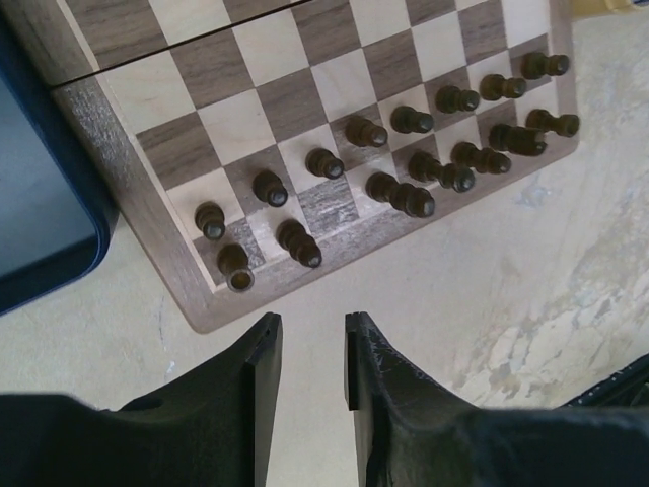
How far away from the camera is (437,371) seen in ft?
1.19

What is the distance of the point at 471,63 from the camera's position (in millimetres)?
253

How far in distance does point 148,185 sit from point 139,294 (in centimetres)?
7.5

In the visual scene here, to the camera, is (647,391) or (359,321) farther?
(647,391)

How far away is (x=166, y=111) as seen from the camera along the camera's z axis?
209mm

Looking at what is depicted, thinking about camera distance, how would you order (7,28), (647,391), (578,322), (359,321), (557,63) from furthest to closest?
(647,391), (578,322), (557,63), (7,28), (359,321)

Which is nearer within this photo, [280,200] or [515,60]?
[280,200]

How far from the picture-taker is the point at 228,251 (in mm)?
239

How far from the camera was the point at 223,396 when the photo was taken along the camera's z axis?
0.08 metres

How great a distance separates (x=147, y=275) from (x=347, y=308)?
0.439 feet

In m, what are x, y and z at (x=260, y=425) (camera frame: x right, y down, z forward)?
(-0.014, 0.039, 0.093)

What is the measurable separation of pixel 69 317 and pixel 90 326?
12 millimetres

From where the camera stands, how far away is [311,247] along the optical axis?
0.22 m

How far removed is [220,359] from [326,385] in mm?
243

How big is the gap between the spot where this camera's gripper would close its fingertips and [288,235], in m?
0.10

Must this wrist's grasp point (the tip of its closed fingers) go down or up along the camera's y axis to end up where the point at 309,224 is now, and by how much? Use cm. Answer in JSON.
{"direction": "up", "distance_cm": 3.7}

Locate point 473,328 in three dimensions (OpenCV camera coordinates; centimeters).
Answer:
(12.5, 7.1, 36.0)

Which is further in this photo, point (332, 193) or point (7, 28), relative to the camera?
point (332, 193)

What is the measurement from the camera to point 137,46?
0.20 meters

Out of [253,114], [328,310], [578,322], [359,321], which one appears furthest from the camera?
[578,322]

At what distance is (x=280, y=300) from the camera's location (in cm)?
29.1

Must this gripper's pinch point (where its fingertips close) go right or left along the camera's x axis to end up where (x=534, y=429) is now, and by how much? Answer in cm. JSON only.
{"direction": "right", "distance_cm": 1.7}

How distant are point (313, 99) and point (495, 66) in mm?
117

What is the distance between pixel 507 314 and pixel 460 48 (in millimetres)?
226

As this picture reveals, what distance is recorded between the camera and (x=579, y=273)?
383 millimetres

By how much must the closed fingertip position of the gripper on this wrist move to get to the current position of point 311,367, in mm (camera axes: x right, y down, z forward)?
(-7, 64, 169)

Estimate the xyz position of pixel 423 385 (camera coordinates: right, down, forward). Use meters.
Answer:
(0.019, 0.027, 0.083)
